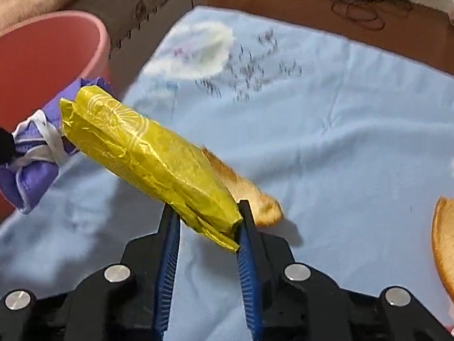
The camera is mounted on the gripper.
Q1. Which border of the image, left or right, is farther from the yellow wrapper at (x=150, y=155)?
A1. right

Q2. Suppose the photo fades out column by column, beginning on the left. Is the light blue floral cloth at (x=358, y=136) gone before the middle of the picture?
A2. no

